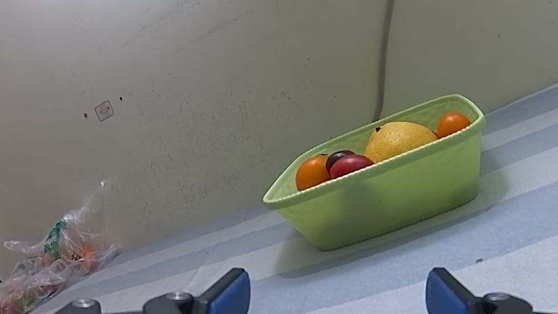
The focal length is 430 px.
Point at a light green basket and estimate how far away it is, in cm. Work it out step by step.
Position in the image: (392, 204)
Edge pixels: (279, 212), (481, 140)
Span in the image = sqrt((481 - 279)^2 + (212 - 140)^2) = 214 px
Actual span: about 14.8 cm
Depth = focal length * actual span / span in the image = 430 * 14.8 / 214 = 29.7 cm
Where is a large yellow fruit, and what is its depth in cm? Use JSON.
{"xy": [398, 138], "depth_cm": 29.9}
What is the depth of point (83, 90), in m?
0.562
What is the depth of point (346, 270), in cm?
27.4
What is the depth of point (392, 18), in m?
0.486
